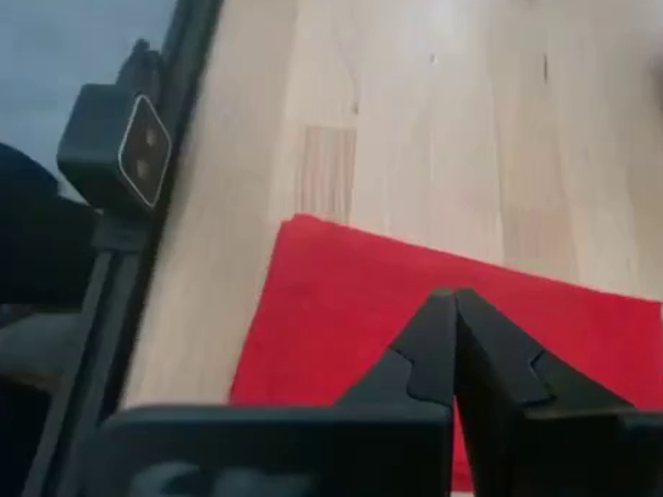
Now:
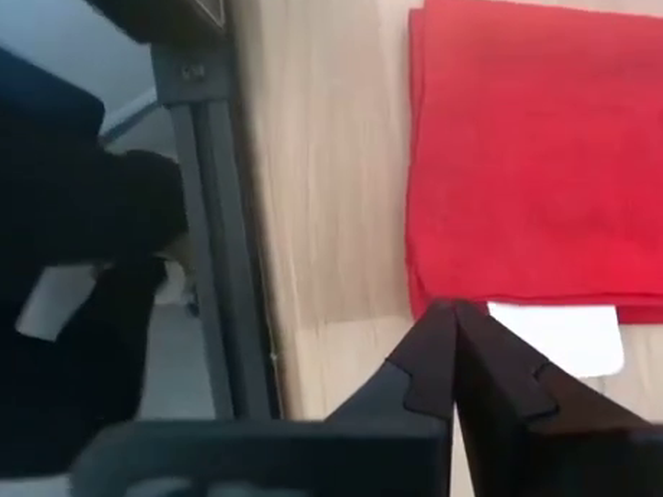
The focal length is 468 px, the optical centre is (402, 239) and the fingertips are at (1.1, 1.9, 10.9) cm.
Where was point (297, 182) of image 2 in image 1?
[171, 322]
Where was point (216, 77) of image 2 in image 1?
[138, 237]
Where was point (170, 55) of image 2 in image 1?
[112, 217]
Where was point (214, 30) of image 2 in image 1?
[145, 208]
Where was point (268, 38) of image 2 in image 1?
[186, 221]
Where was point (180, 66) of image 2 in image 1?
[116, 226]
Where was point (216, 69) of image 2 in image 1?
[139, 233]
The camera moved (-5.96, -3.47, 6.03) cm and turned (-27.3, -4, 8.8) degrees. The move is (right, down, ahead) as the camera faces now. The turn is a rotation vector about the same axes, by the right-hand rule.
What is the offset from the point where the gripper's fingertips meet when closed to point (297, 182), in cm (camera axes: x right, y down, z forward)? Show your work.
Same point in image 1: (171, 322)
Lens distortion: small
Corrected for the turn = (171, 322) rotated by (27.3, 4, -8.8) degrees = (206, 128)
Parallax in x = 206 - 297 = -91 px
Pixels from centre = 206 - 402 = -196 px
Depth = (focal length * move right - pixels from centre * move ahead) / parallax = (468 * (-5.96) - (-196) * 6.03) / (-91) = (-2789.28 - (-1181.88)) / (-91) = -1607.4 / (-91) = 17.7 cm
Right of the camera = (x - centre x) * depth / focal length = (297 - 402) * 17.7 / 468 = -4.0 cm
Down from the camera = (y - centre y) * depth / focal length = (182 - 239) * 17.7 / 468 = -2.2 cm
From the fingertips = (right, down, depth) - fingertips = (-4.0, -2.2, 17.7) - (1.1, 1.9, 10.9) = (-5.1, -4.1, 6.8) cm
Between the fingers? no
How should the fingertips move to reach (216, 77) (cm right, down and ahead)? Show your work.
Same point in image 1: (138, 237)
Lens distortion: small
Corrected for the turn = (138, 237) rotated by (27.3, 4, -8.8) degrees = (141, 45)
Parallax in x = 141 - 216 = -75 px
Pixels from centre = 141 - 402 = -261 px
Depth = (focal length * move right - pixels from centre * move ahead) / parallax = (468 * (-5.96) - (-261) * 6.03) / (-75) = (-2789.28 - (-1573.83)) / (-75) = -1215.45 / (-75) = 16.2 cm
Right of the camera = (x - centre x) * depth / focal length = (216 - 402) * 16.2 / 468 = -6.4 cm
Down from the camera = (y - centre y) * depth / focal length = (77 - 239) * 16.2 / 468 = -5.6 cm
From the fingertips = (right, down, depth) - fingertips = (-6.4, -5.6, 16.2) - (1.1, 1.9, 10.9) = (-7.5, -7.5, 5.3) cm
Between the fingers? no
